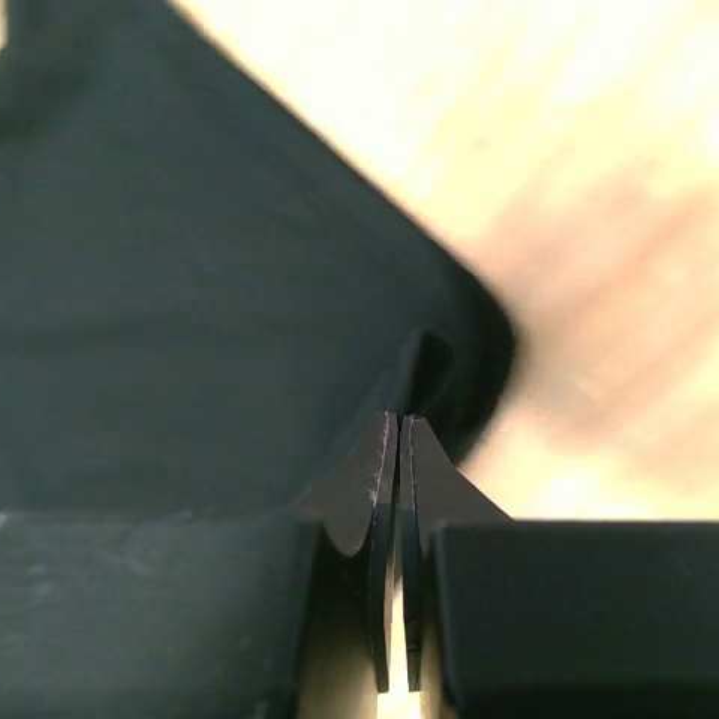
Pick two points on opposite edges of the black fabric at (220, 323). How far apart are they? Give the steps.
Actual size ≈ 20.4 cm
Edges: (220, 54), (220, 505)
Apparent size = 505 − 54 = 451 px
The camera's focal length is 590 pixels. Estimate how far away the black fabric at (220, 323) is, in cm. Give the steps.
Distance = focal length × actual size ÷ apparent size = 590 × 20.4 ÷ 451 = 26.7 cm
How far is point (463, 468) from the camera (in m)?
0.233
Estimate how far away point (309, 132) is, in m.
0.231
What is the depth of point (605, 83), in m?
0.177
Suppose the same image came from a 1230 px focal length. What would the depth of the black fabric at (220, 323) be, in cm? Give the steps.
Distance = focal length × actual size ÷ apparent size = 1230 × 20.4 ÷ 451 = 55.6 cm
